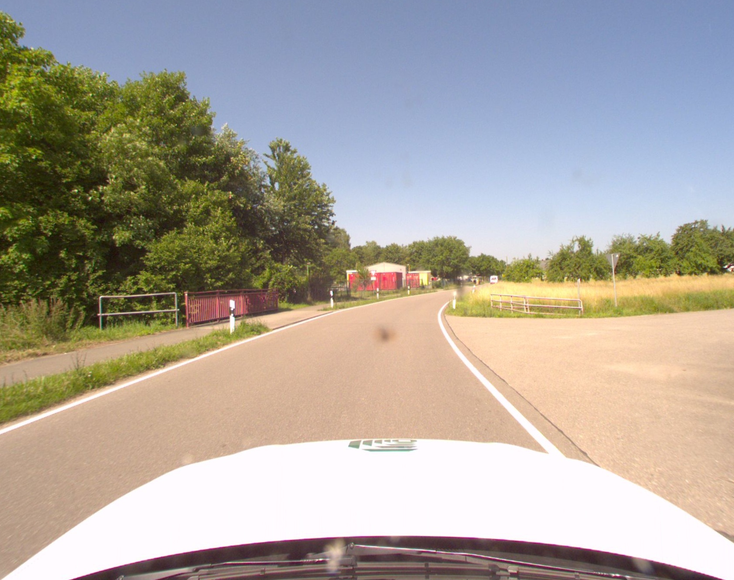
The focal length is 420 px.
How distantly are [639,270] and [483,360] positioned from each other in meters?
65.2

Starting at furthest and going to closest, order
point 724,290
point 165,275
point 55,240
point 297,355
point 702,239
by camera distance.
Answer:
point 702,239
point 724,290
point 165,275
point 55,240
point 297,355

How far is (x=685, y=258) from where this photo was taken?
62084 millimetres

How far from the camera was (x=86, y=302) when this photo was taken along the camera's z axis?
16123mm

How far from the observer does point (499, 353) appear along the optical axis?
900cm

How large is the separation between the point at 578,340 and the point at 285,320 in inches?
437

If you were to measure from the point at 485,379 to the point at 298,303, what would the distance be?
23.9 metres

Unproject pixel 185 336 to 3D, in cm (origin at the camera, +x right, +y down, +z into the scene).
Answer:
(-523, 131, 1232)

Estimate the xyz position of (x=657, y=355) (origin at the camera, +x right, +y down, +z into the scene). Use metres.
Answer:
(5.62, 1.24, 8.07)

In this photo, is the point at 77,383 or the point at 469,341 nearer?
the point at 77,383

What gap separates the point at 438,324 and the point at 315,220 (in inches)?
804

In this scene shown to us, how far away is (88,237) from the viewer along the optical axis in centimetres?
1880

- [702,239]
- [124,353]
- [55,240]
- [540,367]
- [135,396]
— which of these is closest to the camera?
[135,396]

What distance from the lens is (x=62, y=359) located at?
350 inches

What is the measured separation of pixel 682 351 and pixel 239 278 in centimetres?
1705

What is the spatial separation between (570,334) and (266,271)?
72.0ft

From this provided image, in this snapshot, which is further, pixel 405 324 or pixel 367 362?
pixel 405 324

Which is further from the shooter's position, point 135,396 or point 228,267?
point 228,267

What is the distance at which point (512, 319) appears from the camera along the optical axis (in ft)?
57.5

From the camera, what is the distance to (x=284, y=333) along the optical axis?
12972 mm

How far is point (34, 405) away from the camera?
533 cm

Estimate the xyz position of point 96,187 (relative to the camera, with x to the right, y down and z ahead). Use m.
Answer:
(-10.81, -4.05, 17.04)

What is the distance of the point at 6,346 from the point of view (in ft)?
31.6
